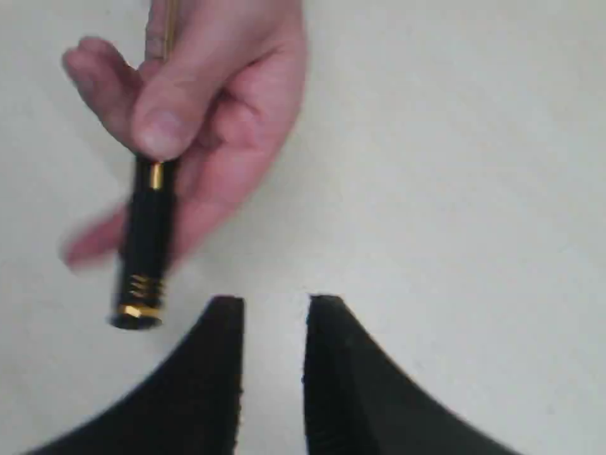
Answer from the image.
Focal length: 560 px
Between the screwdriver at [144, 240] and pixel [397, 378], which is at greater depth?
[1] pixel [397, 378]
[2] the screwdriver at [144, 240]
[2]
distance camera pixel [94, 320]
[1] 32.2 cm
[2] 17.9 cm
[1]
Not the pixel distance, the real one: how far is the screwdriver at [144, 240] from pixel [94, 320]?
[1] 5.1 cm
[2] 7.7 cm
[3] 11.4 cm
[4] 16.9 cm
[4]
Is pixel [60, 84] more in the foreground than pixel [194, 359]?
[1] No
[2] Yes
[1]
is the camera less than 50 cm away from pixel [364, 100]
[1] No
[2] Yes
[2]
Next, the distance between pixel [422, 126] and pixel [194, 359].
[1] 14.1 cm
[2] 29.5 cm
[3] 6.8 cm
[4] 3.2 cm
[2]
